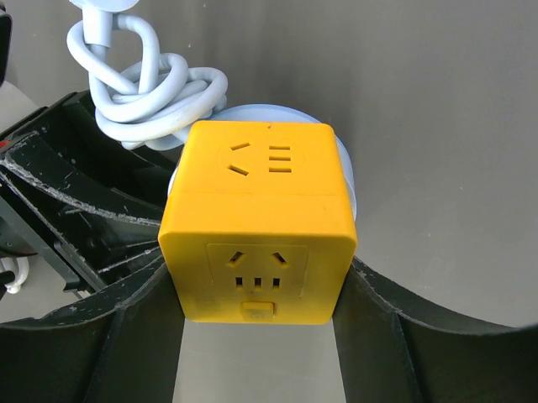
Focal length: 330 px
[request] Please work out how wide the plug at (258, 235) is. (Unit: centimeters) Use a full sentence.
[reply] The true width of the plug at (258, 235) is 5.5cm.
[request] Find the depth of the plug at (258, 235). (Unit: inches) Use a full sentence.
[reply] The camera is separated from the plug at (258, 235) by 3.6in.
